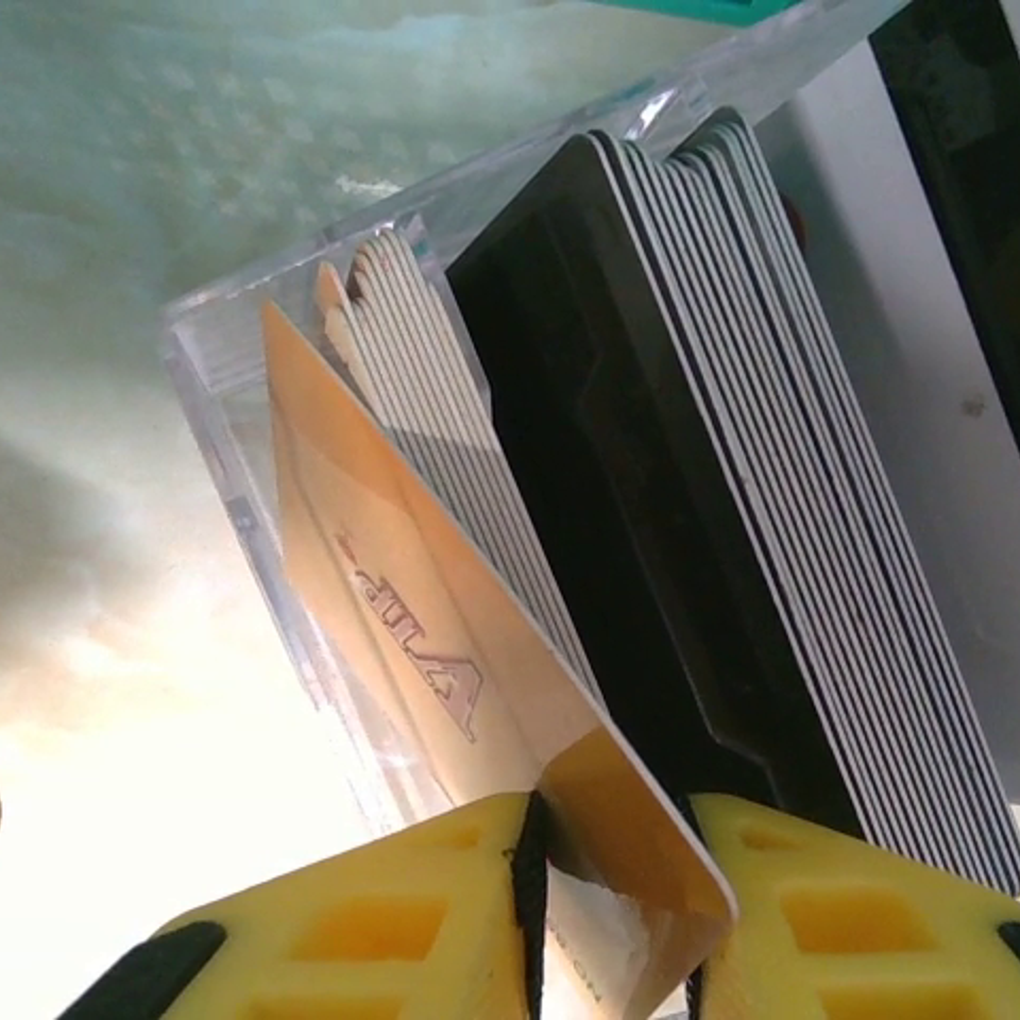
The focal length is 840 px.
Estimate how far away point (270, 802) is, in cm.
14.7
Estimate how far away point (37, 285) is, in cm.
13.9
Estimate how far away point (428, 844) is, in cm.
7.6
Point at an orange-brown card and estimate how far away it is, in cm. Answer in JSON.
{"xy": [451, 657], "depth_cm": 9.4}
